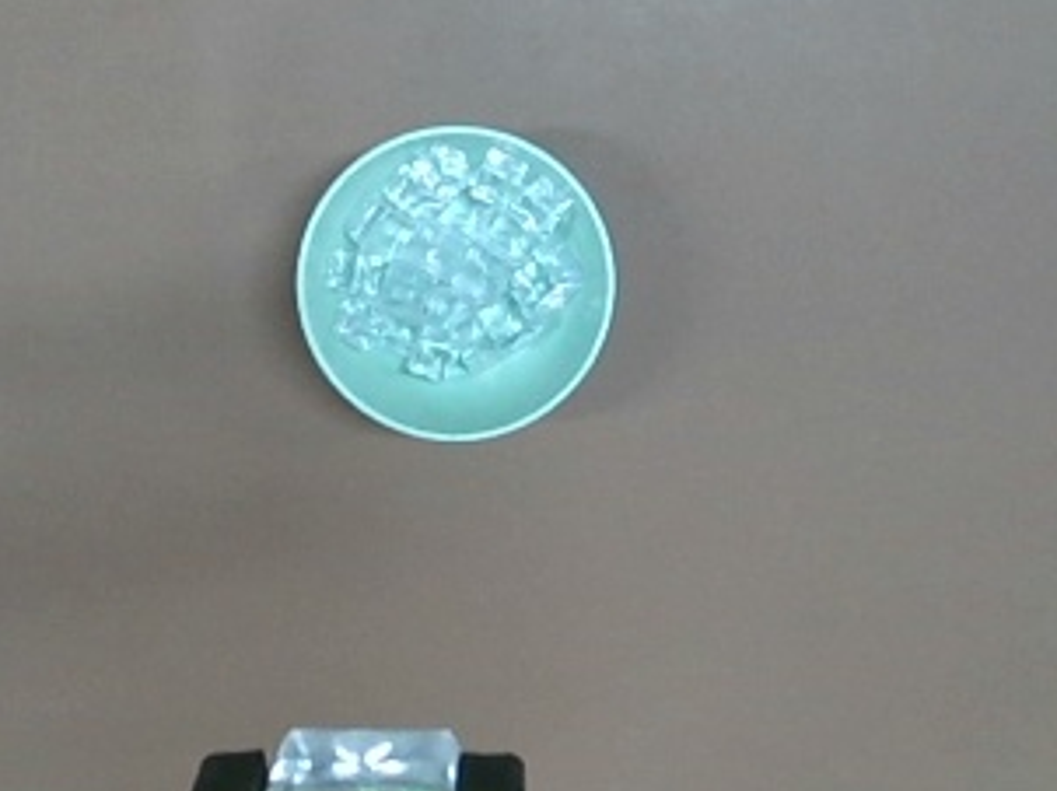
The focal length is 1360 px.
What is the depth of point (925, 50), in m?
0.609
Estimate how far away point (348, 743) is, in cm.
15.3
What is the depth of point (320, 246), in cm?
58.4
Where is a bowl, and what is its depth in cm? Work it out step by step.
Position in the image: (460, 285)
Edge pixels: (295, 285), (614, 285)
Size in the image = 614 - 295 = 319 px
Actual size ≈ 13.6 cm
Depth = focal length × actual size / size in the image = 1360 × 13.6 / 319 = 58.0 cm
